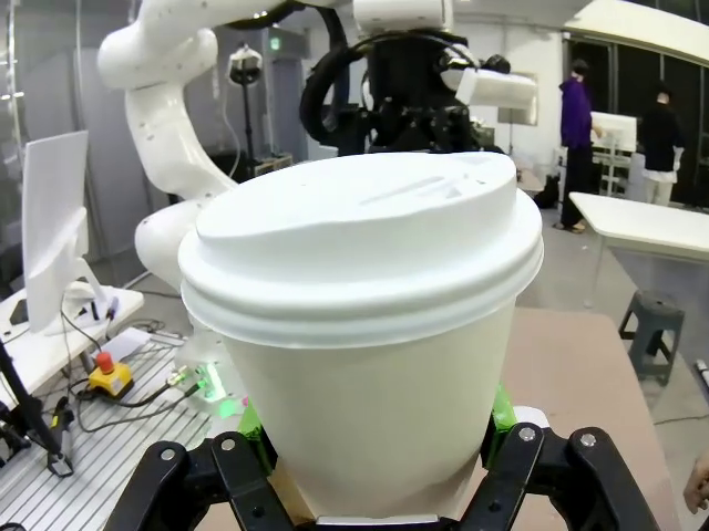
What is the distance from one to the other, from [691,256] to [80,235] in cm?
199.2

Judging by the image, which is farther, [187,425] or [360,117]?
[187,425]

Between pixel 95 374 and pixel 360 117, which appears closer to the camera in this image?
pixel 360 117

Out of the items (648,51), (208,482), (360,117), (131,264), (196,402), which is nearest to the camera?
(208,482)

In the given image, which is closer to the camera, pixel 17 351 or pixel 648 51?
pixel 17 351

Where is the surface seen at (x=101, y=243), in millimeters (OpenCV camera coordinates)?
(-2395, -287, 3278)

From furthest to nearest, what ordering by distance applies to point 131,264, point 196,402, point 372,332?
point 131,264 → point 196,402 → point 372,332

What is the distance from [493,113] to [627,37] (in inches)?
101.76

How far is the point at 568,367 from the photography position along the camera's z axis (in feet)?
1.927

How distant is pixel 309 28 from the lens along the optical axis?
18.927ft

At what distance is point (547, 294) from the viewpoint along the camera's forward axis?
8.790 ft

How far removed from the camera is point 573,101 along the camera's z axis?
3.309 m

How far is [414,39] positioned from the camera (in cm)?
28.7

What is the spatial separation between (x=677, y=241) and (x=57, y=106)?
4.241 metres

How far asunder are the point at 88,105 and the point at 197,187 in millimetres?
3412

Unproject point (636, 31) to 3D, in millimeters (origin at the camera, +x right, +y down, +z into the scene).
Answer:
(4191, -3621, 4120)

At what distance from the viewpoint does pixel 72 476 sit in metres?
0.553

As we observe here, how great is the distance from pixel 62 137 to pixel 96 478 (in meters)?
0.730

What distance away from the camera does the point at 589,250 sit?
3.398m

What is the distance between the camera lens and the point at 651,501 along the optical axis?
12.85 inches

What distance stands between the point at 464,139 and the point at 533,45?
630.3 cm

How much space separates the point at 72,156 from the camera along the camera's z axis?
33.52 inches

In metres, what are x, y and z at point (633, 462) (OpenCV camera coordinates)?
(0.357, 0.243, 0.388)
